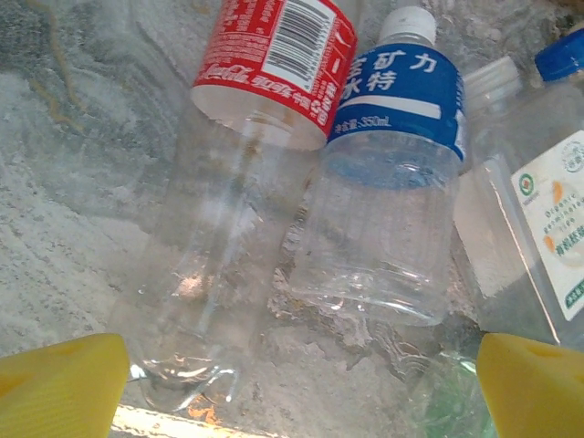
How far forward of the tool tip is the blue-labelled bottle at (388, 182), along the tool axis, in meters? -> 0.068 meters
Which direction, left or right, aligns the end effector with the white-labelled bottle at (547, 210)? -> Right
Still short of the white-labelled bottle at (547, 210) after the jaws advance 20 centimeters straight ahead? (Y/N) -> N
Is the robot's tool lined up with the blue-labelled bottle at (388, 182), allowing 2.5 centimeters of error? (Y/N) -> N
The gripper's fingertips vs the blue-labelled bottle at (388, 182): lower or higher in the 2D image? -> Lower
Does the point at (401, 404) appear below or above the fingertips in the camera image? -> Below
